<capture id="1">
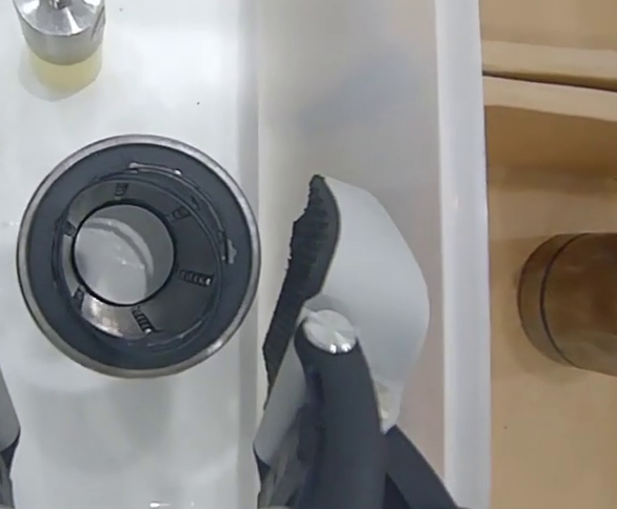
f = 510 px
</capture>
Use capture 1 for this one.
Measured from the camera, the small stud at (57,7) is 11.3 cm away.
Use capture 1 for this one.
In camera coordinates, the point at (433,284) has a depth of 9.8 cm.
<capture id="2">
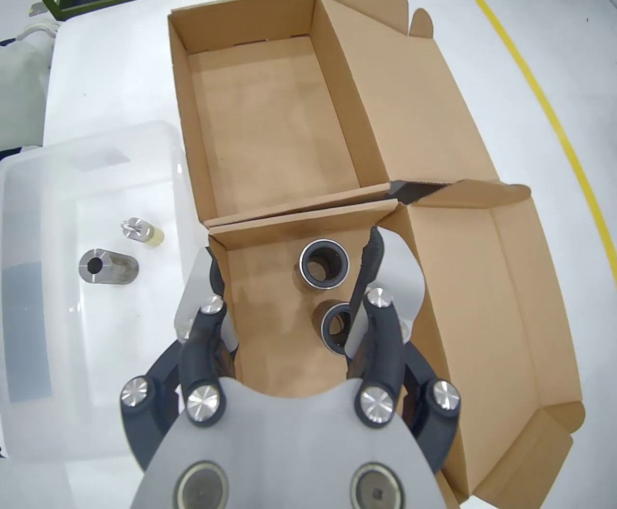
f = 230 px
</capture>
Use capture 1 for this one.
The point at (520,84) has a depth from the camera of 14.5 cm.
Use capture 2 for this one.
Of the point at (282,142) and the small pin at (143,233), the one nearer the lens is the small pin at (143,233).
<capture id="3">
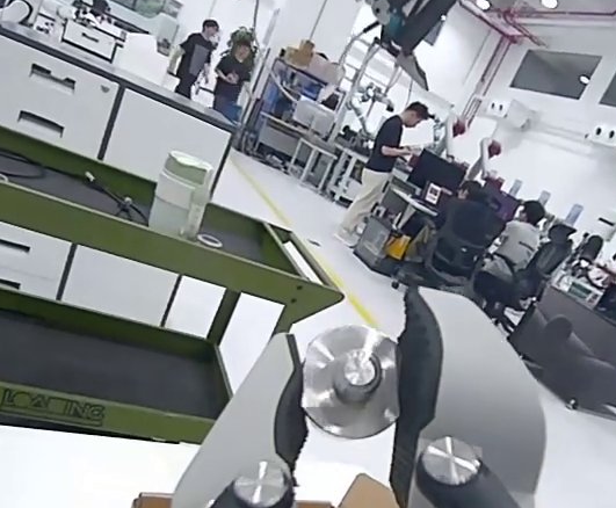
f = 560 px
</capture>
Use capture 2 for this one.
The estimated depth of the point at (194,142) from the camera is 29.0 cm.
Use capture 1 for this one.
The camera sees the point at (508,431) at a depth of 22.4 cm.
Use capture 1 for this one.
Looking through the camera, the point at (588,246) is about 20.9 cm away.
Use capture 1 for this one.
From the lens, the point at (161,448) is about 17.3 cm away.
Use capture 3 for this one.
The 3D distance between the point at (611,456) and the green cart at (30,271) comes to 309.5 cm.
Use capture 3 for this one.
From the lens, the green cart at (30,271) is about 191.1 cm away.
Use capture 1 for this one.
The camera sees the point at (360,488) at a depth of 7.3 cm.
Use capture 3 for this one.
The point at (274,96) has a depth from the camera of 665.3 cm.
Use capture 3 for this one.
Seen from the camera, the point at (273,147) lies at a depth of 671.0 cm.
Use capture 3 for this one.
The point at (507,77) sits 835.1 cm from the camera.
